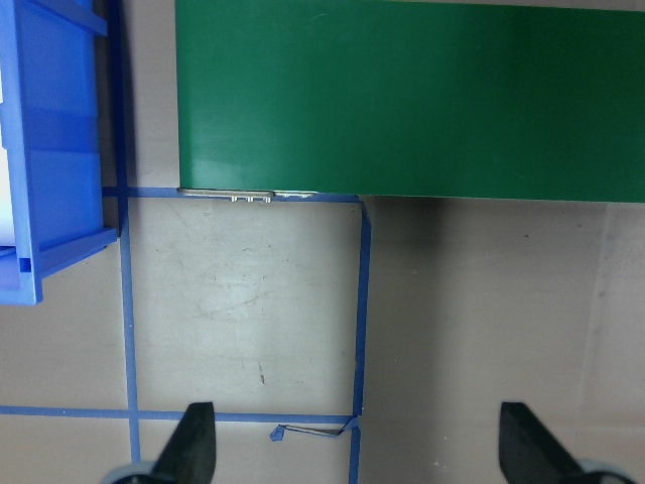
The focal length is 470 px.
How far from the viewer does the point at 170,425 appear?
50.4 cm

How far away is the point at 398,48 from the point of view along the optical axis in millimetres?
369

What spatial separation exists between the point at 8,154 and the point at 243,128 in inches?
6.49

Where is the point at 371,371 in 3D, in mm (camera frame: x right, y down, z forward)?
(49, 135, 493)

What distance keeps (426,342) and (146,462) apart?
1.089 ft

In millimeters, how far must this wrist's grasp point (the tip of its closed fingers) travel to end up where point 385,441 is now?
386

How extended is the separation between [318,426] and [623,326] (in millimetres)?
337

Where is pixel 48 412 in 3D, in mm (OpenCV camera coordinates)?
(-297, 182, 500)

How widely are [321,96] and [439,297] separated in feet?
0.771

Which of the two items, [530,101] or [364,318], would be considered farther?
[364,318]

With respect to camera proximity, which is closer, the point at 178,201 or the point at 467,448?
the point at 178,201

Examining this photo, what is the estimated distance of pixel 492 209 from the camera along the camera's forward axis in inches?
18.18

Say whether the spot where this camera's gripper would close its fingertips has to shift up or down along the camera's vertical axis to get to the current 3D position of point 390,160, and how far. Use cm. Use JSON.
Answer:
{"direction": "up", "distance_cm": 12.6}

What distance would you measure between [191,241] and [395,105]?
9.29 inches

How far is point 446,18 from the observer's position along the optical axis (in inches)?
14.35

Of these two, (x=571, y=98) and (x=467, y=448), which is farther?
(x=467, y=448)

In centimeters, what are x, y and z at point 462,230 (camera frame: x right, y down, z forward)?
(13.6, -1.3, 46.6)

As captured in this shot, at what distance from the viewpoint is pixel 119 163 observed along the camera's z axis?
0.451 metres

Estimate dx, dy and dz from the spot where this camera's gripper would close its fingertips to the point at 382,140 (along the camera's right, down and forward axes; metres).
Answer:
(0.034, -0.142, 0.222)

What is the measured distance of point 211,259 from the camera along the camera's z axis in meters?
0.469

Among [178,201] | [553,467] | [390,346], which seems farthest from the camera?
[390,346]

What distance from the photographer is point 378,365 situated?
492 millimetres

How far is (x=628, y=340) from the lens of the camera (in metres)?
0.490

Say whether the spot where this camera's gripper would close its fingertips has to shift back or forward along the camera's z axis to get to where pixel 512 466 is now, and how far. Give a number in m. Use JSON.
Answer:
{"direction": "back", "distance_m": 0.025}

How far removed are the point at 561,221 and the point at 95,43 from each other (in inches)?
18.76

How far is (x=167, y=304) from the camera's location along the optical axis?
18.82 inches

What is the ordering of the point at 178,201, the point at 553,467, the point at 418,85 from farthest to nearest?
the point at 178,201, the point at 418,85, the point at 553,467
